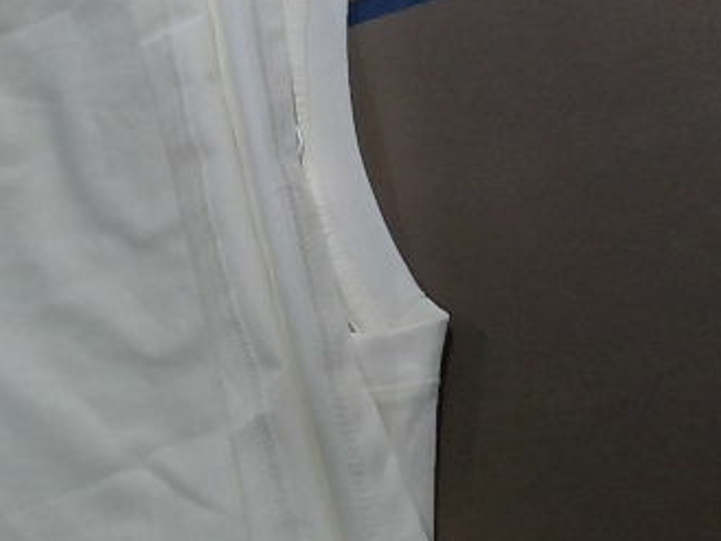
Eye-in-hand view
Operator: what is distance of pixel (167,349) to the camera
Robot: 396 mm
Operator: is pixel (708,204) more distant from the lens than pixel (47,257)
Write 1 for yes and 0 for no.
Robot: 0
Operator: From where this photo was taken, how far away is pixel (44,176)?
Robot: 444 mm
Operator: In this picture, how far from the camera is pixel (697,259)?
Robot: 321 mm
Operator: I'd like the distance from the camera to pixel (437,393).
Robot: 349 mm
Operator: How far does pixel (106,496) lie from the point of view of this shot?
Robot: 393 mm
